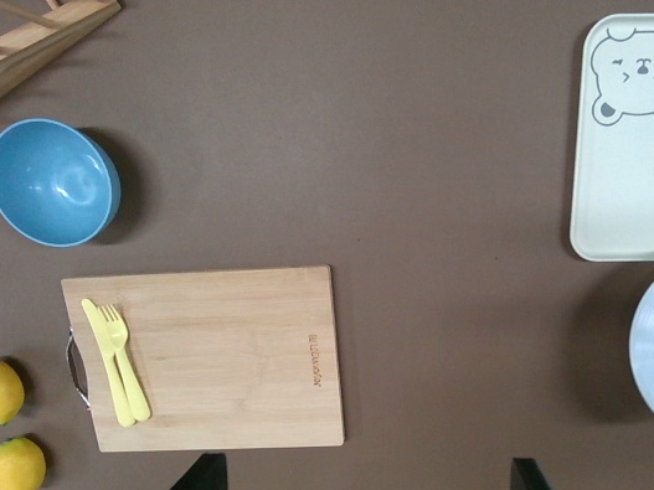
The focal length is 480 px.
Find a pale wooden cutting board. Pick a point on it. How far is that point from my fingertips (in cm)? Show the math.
Where the fingertips would meet: pixel (369, 484), depth ≈ 16.4 cm
Pale wooden cutting board: pixel (231, 347), depth ≈ 60.0 cm
Ahead = object depth - fingertip depth = 60.0 - 16.4 = 43.6 cm
Right of the fingertips ≈ -20.0 cm
Down from the fingertips ≈ -0.6 cm
Total distance = √(ahead² + right² + down²) = √(43.6² + (-20.0)² + (-0.6)²) = 48.0 cm
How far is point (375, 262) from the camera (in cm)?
58.5
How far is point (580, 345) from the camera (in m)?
0.609
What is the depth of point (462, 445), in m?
0.644
